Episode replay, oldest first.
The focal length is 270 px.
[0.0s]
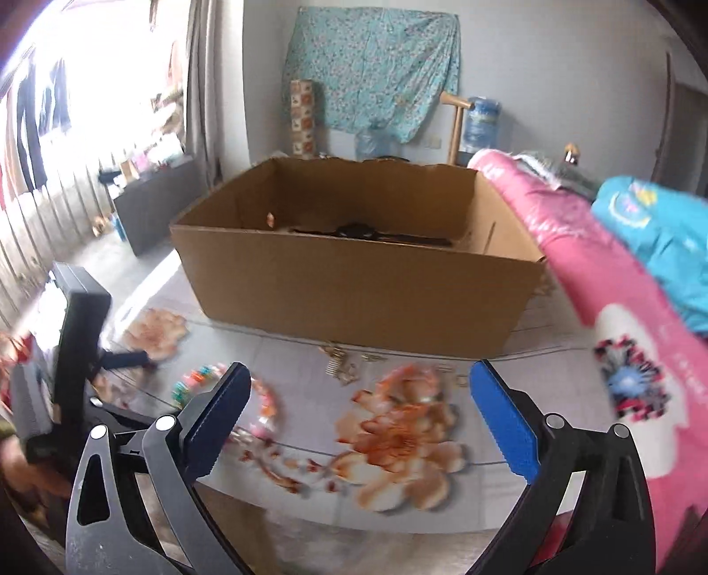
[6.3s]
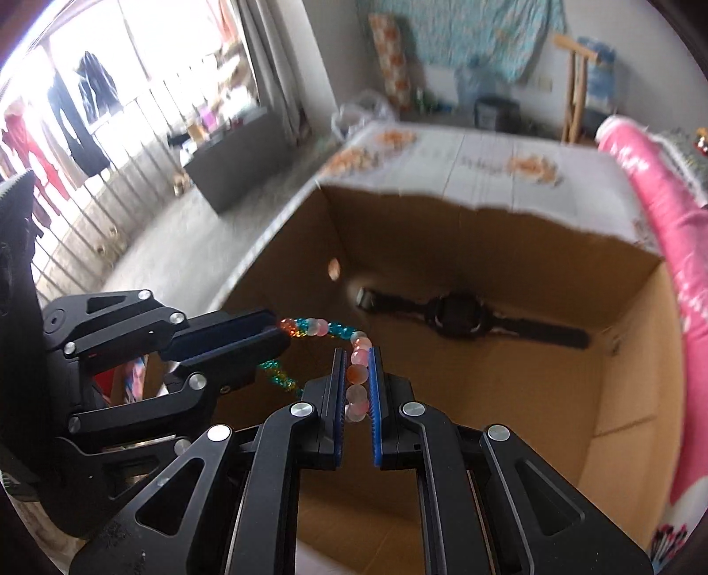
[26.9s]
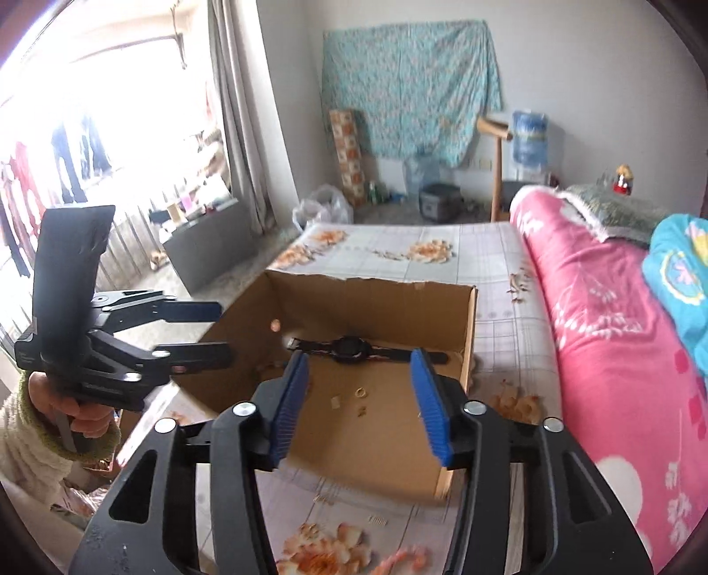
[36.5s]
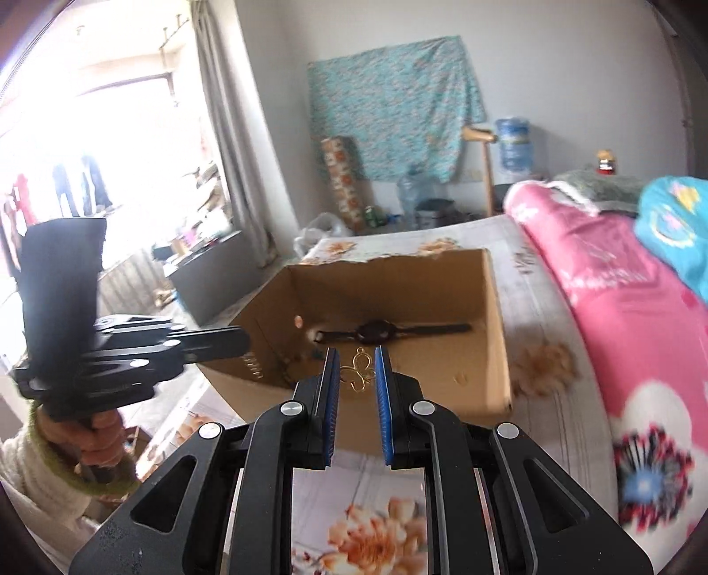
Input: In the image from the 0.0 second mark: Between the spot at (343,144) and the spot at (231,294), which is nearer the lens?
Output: the spot at (231,294)
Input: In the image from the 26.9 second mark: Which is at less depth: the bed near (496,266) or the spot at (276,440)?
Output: the spot at (276,440)
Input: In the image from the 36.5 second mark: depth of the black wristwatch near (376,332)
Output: around 0.386 m
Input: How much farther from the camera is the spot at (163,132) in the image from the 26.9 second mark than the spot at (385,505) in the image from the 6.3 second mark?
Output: 1.536 m
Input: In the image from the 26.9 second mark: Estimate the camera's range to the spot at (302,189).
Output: around 1.838 m
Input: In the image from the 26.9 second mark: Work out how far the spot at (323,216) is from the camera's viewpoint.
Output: around 1.727 m
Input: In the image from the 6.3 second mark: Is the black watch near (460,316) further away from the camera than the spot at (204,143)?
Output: no
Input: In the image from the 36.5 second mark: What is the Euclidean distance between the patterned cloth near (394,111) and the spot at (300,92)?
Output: around 0.797 m
